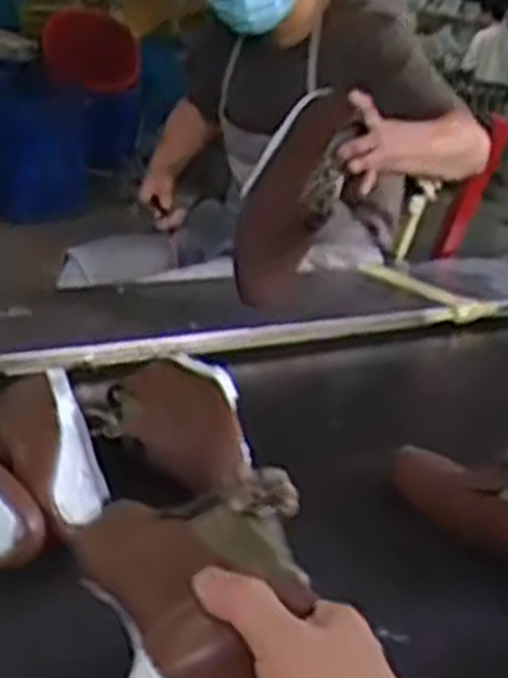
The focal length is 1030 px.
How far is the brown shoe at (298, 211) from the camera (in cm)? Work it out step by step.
Opposite edges: (336, 90), (249, 305)
Physical span parallel to the image plane ≈ 29.9 cm
Apparent span = √((336 - 249)² + (305 - 90)²) = 232 px
Distance from the camera = focal length × physical span / apparent span = 1030 × 29.9 / 232 = 132.7 cm
